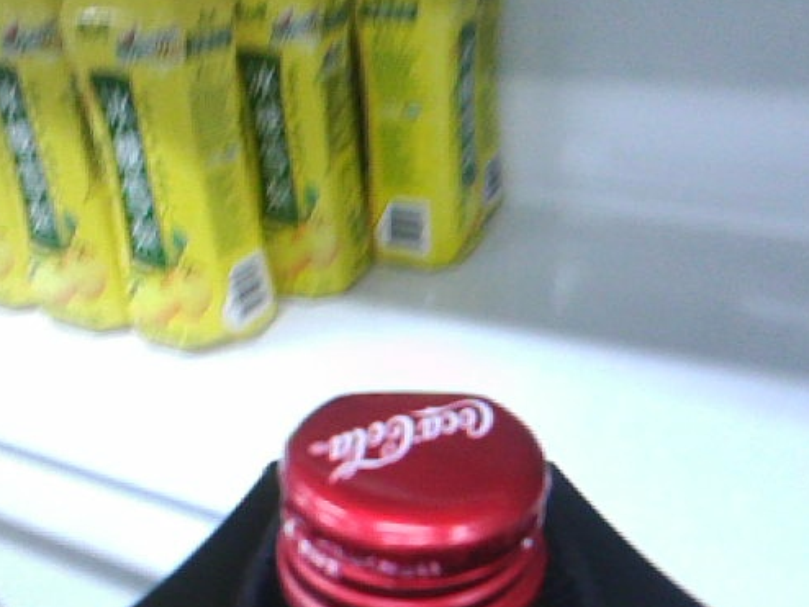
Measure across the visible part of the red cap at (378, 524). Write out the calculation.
Real size ~ 2.7 cm
Endpoints: (283, 521), (540, 531)
Apparent size = sqrt((540 - 283)**2 + (531 - 521)**2) = 257 px
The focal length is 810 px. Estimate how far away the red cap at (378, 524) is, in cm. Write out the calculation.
Depth = focal length * real size / apparent size = 810 * 2.7 / 257 = 8.5 cm
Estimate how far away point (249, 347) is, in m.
0.391
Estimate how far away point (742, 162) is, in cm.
49.1
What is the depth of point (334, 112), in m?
0.402
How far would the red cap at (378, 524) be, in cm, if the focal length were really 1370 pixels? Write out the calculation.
Depth = focal length * real size / apparent size = 1370 * 2.7 / 257 = 14.4 cm
